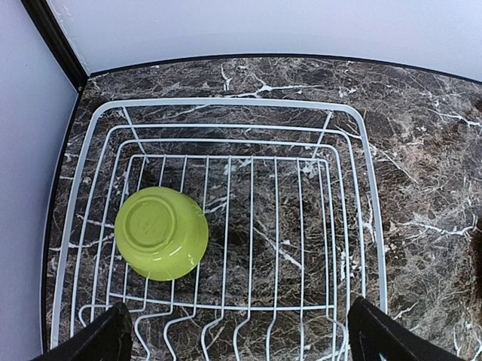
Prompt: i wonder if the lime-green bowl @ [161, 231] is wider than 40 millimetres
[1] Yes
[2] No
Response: [1]

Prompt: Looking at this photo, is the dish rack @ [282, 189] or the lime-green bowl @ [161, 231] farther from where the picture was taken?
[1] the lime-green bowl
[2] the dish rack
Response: [2]

